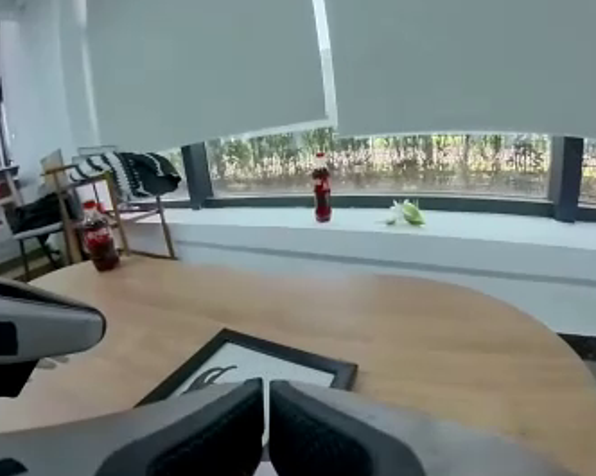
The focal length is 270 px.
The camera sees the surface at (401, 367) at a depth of 233 millimeters.
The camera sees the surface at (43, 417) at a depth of 159 millimeters.
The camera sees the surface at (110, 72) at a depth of 1431 millimeters.
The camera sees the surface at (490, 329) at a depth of 264 millimeters.
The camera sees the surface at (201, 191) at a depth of 1517 millimeters.
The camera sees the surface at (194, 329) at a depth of 306 millimeters.
